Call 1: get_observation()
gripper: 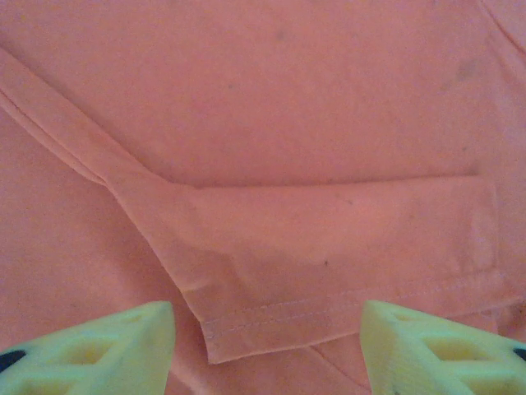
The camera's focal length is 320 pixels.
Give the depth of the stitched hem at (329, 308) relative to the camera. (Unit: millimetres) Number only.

156

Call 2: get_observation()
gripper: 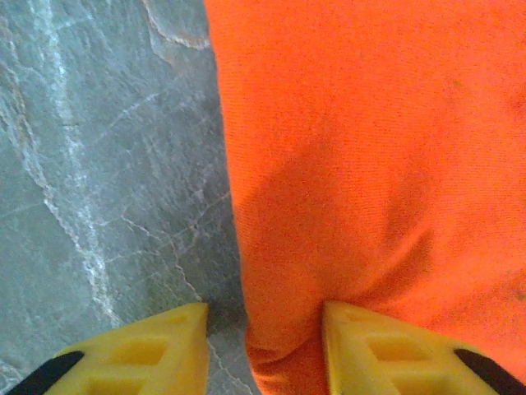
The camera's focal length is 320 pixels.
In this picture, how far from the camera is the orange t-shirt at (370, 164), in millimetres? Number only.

84

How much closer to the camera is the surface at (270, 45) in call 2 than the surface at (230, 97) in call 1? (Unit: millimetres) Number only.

78

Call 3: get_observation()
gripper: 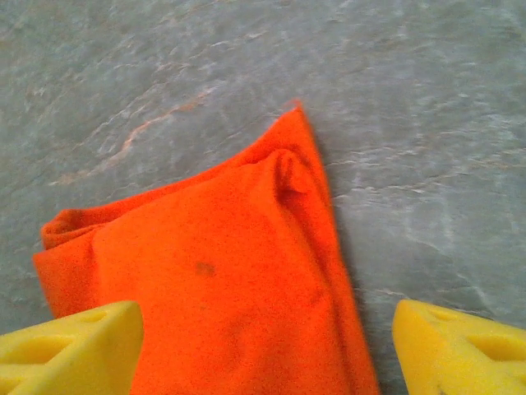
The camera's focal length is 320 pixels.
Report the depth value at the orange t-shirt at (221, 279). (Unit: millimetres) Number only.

156

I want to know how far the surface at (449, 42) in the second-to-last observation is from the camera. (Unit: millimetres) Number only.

83

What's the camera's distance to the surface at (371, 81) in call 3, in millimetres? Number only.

174

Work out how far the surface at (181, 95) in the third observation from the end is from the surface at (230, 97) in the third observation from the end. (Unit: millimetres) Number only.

24

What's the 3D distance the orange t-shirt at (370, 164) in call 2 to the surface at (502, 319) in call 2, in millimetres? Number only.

64

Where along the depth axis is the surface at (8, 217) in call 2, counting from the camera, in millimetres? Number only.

82

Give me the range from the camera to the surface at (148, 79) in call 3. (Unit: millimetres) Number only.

259

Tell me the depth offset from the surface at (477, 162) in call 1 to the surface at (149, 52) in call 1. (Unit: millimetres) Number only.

-27

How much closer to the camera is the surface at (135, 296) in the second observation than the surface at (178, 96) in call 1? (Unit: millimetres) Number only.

62

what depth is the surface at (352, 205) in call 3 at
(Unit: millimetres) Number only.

163

